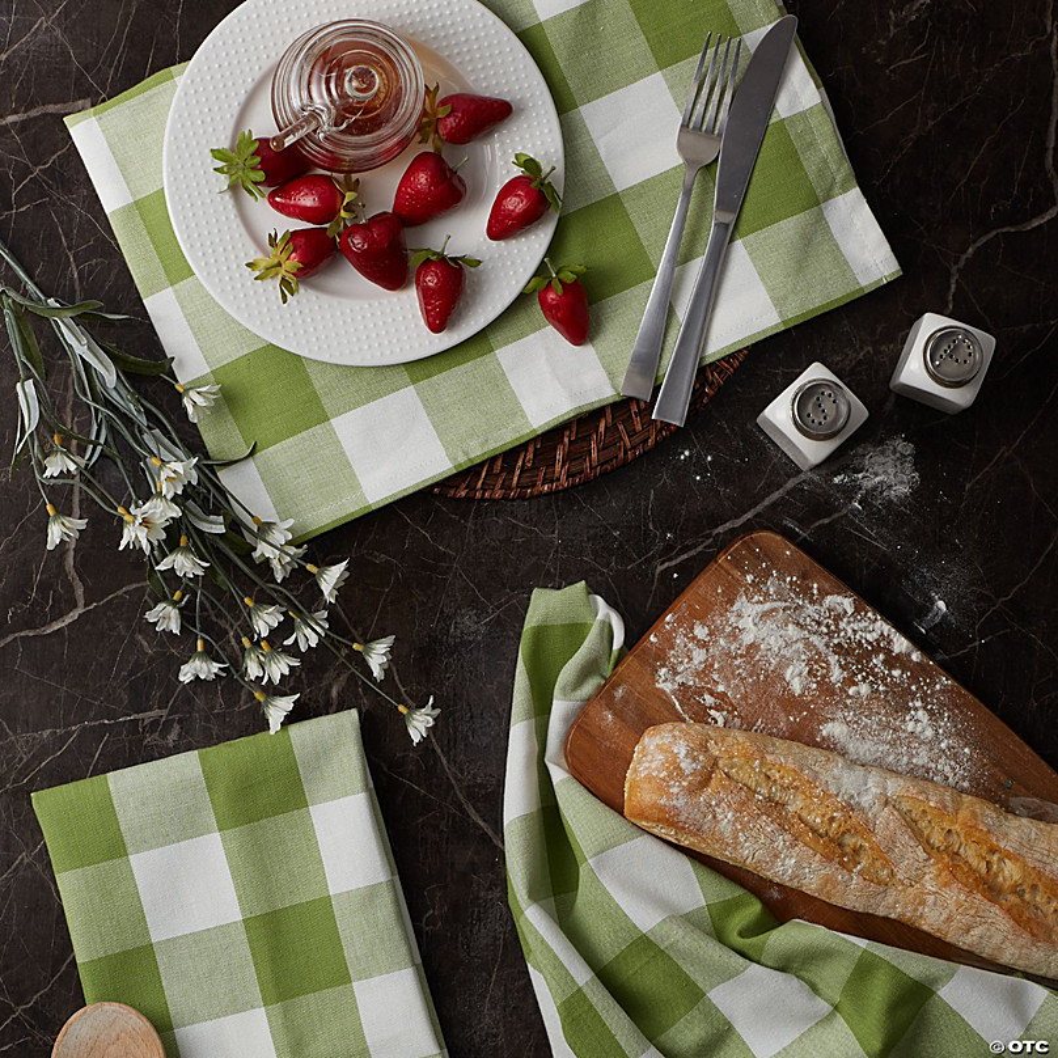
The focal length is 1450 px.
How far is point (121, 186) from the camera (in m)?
0.792
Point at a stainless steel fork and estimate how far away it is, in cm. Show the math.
Pixel: (694, 159)
Edges: (634, 394), (723, 38)
Apparent size = √((723 - 634)² + (394 - 38)²) = 367 px
Physical size ≈ 20.0 cm
Distance from the camera = focal length · physical size / apparent size = 1450 · 20.0 / 367 = 79.0 cm
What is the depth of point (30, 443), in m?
0.799
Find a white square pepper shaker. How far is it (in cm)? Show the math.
Pixel: (812, 417)
Edges: (775, 443), (849, 389)
Apparent size = √((849 - 775)² + (443 - 389)²) = 92 px
Physical size ≈ 4.9 cm
Distance from the camera = focal length · physical size / apparent size = 1450 · 4.9 / 92 = 77.2 cm
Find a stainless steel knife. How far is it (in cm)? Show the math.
Pixel: (724, 207)
Edges: (665, 419), (787, 15)
Apparent size = √((787 - 665)² + (419 - 15)²) = 422 px
Physical size ≈ 23.0 cm
Distance from the camera = focal length · physical size / apparent size = 1450 · 23.0 / 422 = 79.0 cm
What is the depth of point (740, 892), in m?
0.773
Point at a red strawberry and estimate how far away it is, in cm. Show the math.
Pixel: (258, 164)
Edges: (214, 159), (310, 166)
Apparent size = √((310 - 214)² + (166 - 159)²) = 96 px
Physical size ≈ 5.1 cm
Distance from the camera = focal length · physical size / apparent size = 1450 · 5.1 / 96 = 77.0 cm
